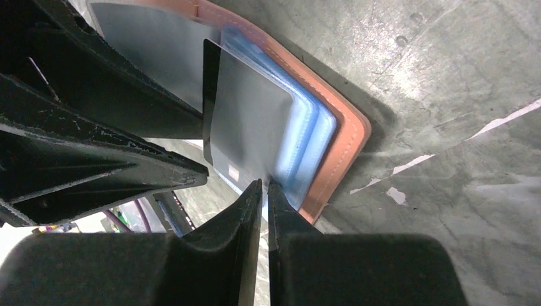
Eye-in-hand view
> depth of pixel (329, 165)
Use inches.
approx. 4.5 in
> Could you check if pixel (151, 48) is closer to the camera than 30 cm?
yes
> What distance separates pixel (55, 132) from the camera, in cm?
approx. 9.8 cm
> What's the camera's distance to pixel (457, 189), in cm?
approx. 8.9 cm
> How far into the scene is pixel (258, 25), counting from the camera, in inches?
approx. 4.8 in
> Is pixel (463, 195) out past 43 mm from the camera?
yes
